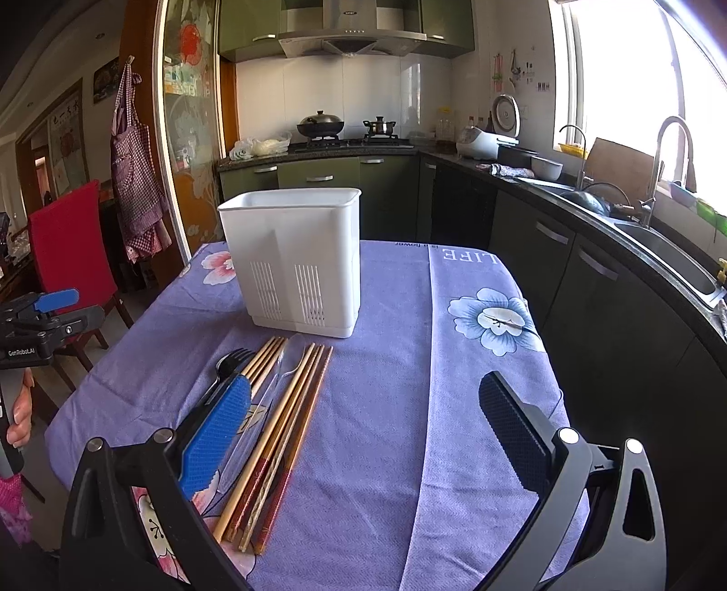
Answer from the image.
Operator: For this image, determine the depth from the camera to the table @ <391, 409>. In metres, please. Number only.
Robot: 0.242
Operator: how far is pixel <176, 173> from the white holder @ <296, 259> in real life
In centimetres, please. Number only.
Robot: 125.1
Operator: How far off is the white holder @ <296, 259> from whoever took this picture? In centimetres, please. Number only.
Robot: 26.5
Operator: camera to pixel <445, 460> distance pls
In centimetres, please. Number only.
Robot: 19.6
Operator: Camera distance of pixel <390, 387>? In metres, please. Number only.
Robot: 0.264
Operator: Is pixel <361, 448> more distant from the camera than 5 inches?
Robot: Yes.
